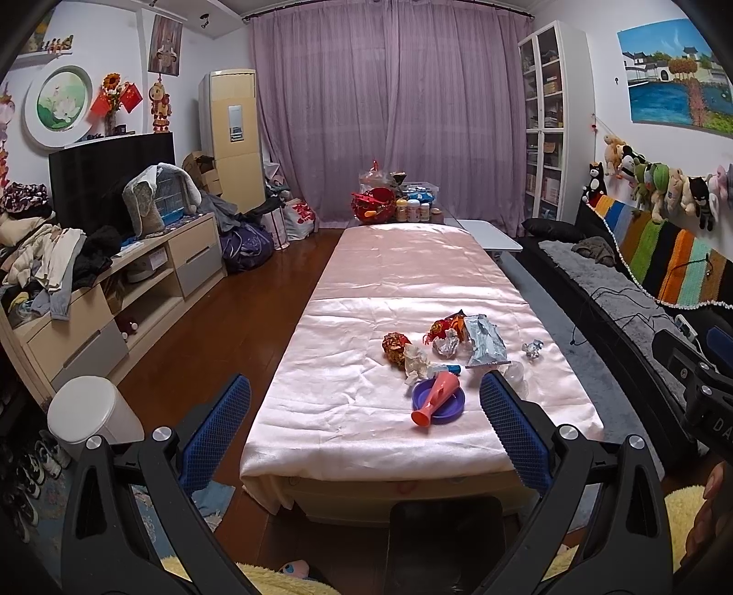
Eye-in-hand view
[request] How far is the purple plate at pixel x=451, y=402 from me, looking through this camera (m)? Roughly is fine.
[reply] about 0.38 meters
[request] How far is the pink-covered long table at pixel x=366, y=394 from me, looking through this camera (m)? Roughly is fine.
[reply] about 0.41 meters
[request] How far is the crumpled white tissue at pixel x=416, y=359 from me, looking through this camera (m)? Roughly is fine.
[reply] about 0.43 meters
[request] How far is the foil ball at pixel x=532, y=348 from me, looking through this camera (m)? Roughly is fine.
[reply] about 0.44 meters
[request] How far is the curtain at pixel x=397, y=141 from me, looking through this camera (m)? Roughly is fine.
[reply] about 2.24 meters
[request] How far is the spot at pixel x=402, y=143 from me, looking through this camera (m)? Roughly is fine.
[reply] about 2.24 meters
